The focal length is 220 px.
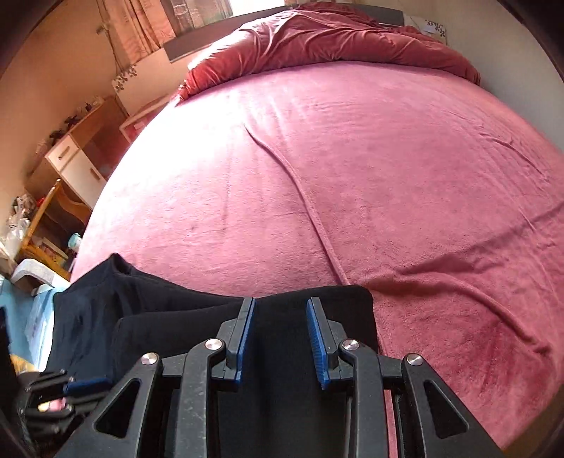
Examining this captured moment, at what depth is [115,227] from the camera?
32.9 centimetres

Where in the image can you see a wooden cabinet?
(74, 159)

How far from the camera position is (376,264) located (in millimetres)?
190

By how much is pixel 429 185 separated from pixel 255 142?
28.5 centimetres

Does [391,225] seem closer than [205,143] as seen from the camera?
Yes

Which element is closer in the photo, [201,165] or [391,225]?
[391,225]

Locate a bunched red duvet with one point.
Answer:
(345, 38)

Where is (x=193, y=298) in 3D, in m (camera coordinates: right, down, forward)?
(-0.079, 0.049, 0.184)

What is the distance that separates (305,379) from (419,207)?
215 millimetres

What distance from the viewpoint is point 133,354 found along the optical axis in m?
0.151

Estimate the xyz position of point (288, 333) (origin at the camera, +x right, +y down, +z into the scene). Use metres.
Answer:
(0.006, 0.060, 0.140)

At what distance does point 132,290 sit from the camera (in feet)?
0.674

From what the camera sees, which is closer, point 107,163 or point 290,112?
point 290,112

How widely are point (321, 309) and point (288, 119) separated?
15.36 inches

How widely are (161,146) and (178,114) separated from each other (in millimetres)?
255

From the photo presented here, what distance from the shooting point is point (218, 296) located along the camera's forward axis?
183 millimetres

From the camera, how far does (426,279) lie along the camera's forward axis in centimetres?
17.2

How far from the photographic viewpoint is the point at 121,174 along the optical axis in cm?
47.5

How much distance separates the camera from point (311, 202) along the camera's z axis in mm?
242
